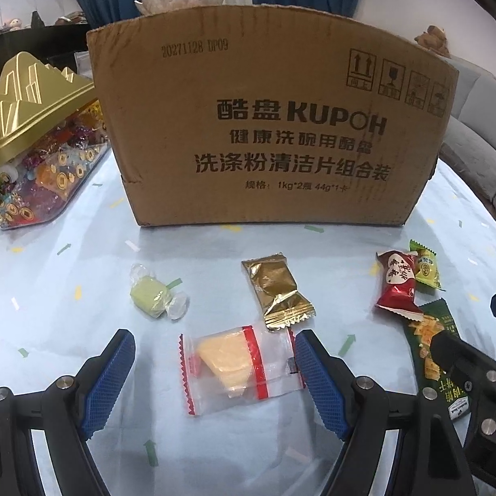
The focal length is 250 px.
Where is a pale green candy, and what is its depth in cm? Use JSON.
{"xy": [148, 294], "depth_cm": 14.2}
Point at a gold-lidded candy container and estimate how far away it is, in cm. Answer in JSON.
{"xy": [39, 137], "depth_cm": 16.2}
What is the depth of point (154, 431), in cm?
10.2
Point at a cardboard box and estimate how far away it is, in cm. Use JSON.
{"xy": [238, 113], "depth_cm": 11.5}
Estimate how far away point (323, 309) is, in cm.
13.7
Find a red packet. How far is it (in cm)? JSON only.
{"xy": [398, 296], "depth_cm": 12.0}
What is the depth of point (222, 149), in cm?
13.4
